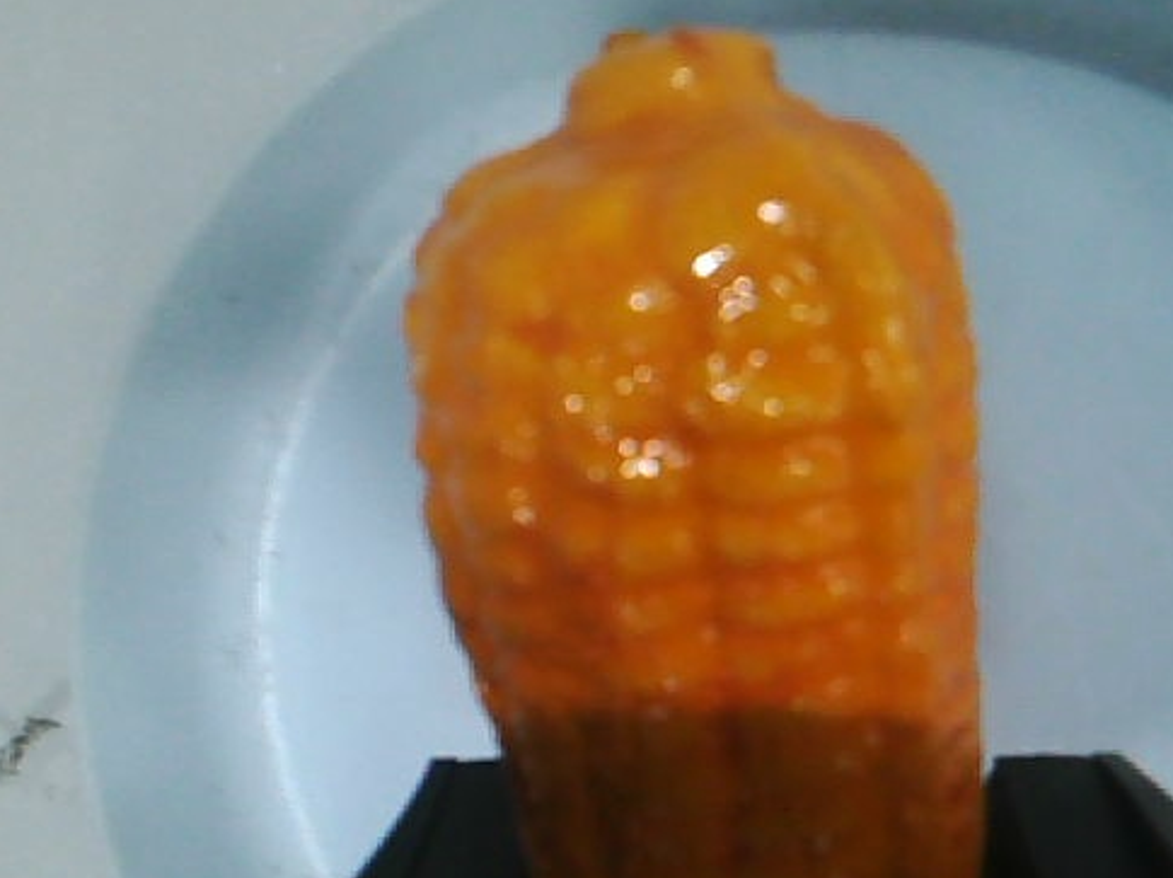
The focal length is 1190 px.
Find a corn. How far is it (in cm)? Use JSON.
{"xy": [685, 325], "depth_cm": 7.6}
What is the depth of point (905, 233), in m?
0.081
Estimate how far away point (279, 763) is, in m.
0.160
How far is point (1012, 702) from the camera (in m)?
0.142
